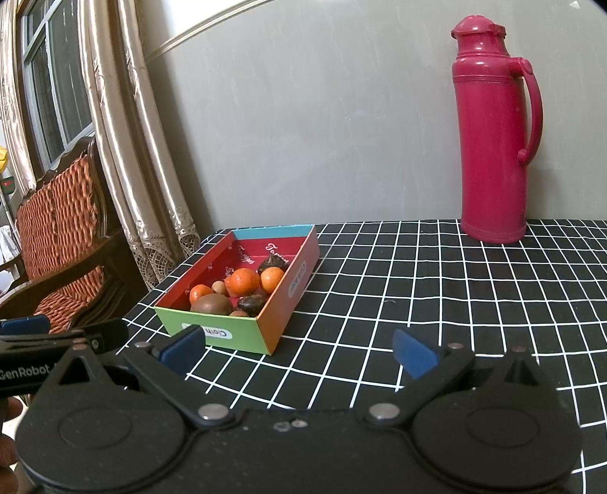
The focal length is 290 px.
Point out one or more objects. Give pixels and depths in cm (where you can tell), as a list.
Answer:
- wooden armchair [60,237]: 90.8 cm
- tall pink thermos jug [495,131]: 35.0 cm
- colourful cardboard box [275,307]: 33.5 cm
- small pale round fruit [217,286]

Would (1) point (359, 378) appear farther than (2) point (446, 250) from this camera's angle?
No

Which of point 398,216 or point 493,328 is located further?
point 398,216

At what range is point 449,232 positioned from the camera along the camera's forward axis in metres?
0.491

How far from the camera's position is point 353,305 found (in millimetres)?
375

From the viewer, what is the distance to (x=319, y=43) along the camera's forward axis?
49.3cm

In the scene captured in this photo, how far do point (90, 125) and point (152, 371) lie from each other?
140.9cm

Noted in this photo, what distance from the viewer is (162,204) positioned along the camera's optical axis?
0.728 meters

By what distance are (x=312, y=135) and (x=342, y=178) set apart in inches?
4.55

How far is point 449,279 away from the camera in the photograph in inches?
14.73

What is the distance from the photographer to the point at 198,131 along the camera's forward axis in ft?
2.278

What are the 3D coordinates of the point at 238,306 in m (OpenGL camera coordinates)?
(-0.086, -0.079, -0.374)

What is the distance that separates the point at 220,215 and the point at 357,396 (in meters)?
0.662

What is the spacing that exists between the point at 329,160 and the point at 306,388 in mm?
481

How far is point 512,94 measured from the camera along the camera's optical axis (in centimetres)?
30.7

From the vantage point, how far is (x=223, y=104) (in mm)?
634

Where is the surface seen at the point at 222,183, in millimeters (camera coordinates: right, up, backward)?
(-217, 173, -746)

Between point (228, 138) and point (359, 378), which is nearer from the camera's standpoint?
point (359, 378)
